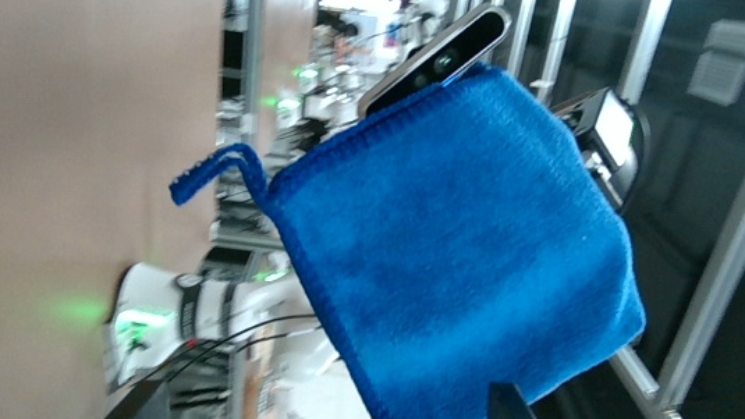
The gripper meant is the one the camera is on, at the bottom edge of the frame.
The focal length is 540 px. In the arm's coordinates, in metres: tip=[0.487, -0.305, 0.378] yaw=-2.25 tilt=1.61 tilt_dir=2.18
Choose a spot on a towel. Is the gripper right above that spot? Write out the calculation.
Towel: pixel (469, 274)
Going straight down, the gripper lands: left of the image
Gap right in the image ≈ 0.035 m
Gap up in the image ≈ -0.032 m
Image right, in the arm's axes = (cos(yaw), sin(yaw)) = (cos(-2.25), sin(-2.25)) = (-0.628, -0.778)
Image up, in the arm's axes = (-sin(yaw), cos(yaw)) = (0.778, -0.628)
Move = gap right × image right + gap up × image up = 0.035 × (-0.628, -0.778) + (-0.032) × (0.778, -0.628) = (-0.047, -0.007) m
Goal = tip + move = (0.487, -0.305) + (-0.047, -0.007) = (0.440, -0.312) m
Distance to move = √((-0.047)² + (-0.007)²) = 0.048 m
Lined up (within 0.02 m)? 0.048 ≥ 0.02, so no
